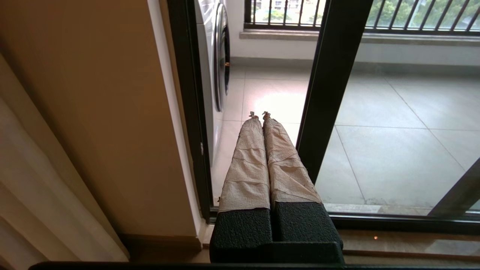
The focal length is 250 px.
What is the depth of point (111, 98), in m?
0.507
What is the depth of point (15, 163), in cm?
47.5
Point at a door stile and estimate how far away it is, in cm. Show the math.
Position in the image: (330, 82)
Endpoints: (309, 81), (344, 92)
Apparent size = √((344 - 309)² + (92 - 81)²) = 37 px
Actual size ≈ 8.6 cm
Depth = focal length × actual size / apparent size = 250 × 8.6 / 37 = 58.1 cm
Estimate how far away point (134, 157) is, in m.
0.630
